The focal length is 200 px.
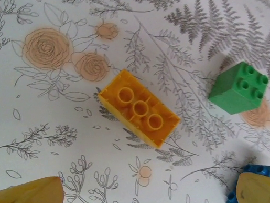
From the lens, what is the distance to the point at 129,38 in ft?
0.67

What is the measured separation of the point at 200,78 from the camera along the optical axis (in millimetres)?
210

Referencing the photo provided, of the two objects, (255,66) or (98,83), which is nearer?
(98,83)

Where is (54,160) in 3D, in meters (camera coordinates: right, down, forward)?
(-0.064, 0.047, 0.164)

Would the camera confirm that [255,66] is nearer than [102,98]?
No

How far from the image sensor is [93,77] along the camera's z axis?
0.613 feet

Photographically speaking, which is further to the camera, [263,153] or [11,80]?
[263,153]

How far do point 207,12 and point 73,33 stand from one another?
14.9cm

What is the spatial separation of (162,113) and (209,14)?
0.14 m

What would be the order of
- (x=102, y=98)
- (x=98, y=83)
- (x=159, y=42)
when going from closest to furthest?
1. (x=102, y=98)
2. (x=98, y=83)
3. (x=159, y=42)

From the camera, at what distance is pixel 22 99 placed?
0.558 ft

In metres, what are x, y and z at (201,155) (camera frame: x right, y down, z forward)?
(0.064, 0.052, 0.191)

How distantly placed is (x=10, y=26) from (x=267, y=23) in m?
0.28

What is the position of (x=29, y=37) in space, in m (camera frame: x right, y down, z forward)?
(-0.091, -0.055, 0.183)

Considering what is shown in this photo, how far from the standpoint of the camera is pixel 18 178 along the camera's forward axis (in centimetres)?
15.6

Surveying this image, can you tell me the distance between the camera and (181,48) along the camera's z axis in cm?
21.4

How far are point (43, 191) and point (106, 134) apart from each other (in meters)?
0.10

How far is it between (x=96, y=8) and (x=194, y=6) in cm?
10.9

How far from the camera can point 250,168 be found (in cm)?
18.6

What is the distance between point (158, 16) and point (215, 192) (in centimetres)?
18.5

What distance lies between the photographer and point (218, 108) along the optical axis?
207mm

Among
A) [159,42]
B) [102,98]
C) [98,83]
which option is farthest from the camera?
[159,42]

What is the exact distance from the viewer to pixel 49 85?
0.18 m
